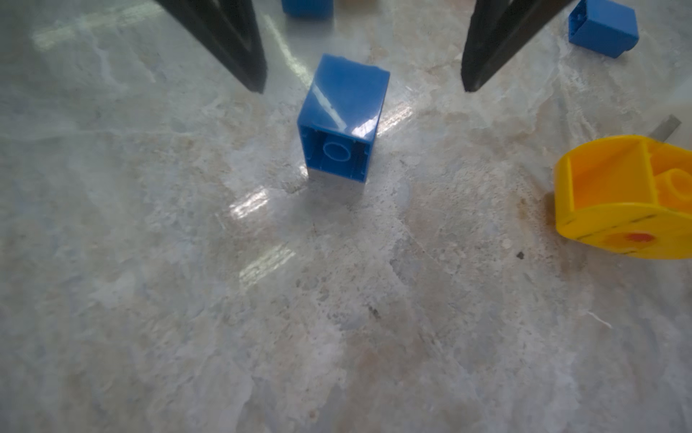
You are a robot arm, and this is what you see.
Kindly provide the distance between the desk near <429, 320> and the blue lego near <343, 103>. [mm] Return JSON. {"result_mm": 96}
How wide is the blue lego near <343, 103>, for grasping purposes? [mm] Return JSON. {"result_mm": 32}
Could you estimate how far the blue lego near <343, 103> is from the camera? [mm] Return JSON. {"result_mm": 104}
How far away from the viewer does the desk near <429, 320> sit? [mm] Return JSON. {"result_mm": 107}
